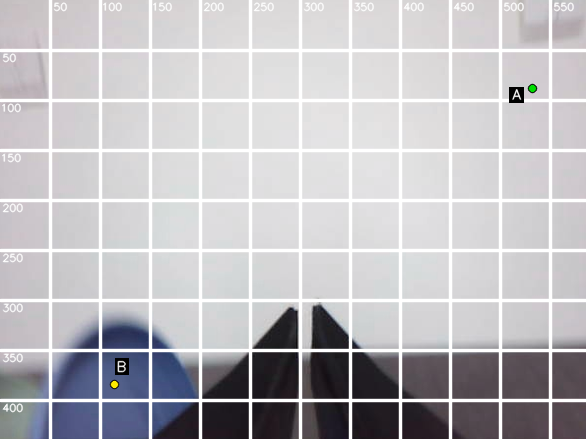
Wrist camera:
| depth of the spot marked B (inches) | 15.0 |
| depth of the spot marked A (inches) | 25.6 |
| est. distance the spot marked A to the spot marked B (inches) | 26.0 |
